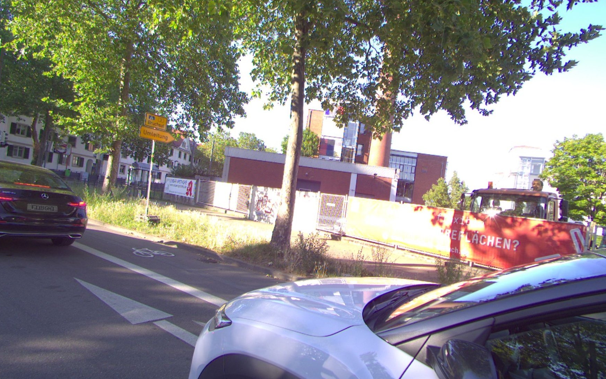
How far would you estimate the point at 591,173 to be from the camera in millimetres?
23244

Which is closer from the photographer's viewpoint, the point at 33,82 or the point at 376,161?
the point at 33,82

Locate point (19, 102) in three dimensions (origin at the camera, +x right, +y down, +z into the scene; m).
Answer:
(-22.34, -6.60, 27.68)

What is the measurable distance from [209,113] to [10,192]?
13.9 m

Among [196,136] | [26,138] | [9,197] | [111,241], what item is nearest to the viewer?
[9,197]

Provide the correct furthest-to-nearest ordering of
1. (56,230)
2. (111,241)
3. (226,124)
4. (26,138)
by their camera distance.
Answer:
(26,138) > (226,124) > (111,241) > (56,230)

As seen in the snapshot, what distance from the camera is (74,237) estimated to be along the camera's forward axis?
606 centimetres

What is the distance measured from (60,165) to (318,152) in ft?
137

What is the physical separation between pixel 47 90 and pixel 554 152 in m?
41.7

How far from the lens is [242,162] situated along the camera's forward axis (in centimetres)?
3001

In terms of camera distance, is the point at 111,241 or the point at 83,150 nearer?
the point at 111,241

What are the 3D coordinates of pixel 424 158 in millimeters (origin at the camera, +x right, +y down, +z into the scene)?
(22282, -5516, 62155)

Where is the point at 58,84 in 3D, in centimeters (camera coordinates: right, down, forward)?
(-2256, -930, 3239)

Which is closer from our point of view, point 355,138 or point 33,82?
point 33,82

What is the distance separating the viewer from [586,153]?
23684 mm

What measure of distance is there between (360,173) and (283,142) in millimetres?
28319

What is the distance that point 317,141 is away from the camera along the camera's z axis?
2108 inches

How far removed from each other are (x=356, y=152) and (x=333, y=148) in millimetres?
10009

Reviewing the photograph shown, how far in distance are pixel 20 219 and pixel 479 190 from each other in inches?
456

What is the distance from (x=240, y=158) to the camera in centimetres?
3004

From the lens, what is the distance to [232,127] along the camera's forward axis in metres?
18.8

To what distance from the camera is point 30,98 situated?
27706 millimetres

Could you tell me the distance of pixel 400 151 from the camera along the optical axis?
6242 centimetres
